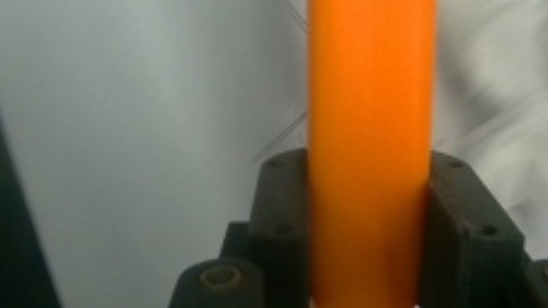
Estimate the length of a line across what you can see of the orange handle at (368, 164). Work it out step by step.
Actual size ≈ 2.0 cm
Opposite edges: (311, 164), (427, 164)
Size in the image = 427 - 311 = 116 px
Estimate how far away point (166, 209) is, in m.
0.196
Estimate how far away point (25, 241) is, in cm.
20.8
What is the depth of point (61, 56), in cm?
20.1
